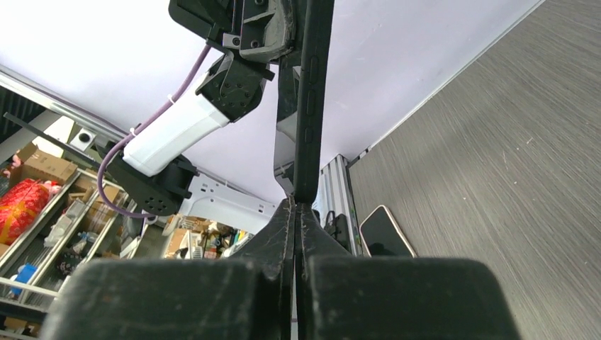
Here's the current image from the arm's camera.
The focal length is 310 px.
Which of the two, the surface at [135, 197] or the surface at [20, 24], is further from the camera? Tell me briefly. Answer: Probably the surface at [20, 24].
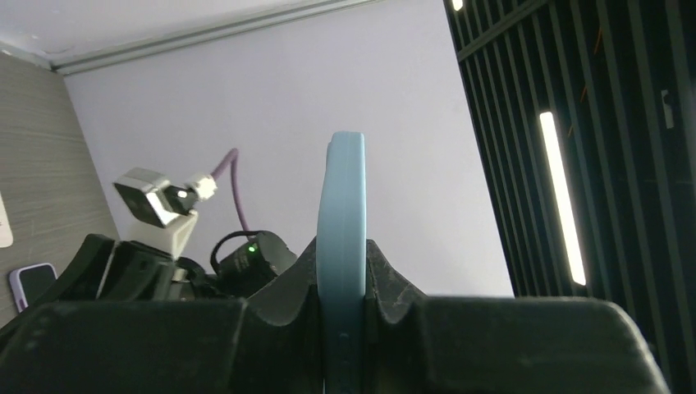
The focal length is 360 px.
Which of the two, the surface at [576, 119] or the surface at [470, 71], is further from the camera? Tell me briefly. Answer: Probably the surface at [470, 71].
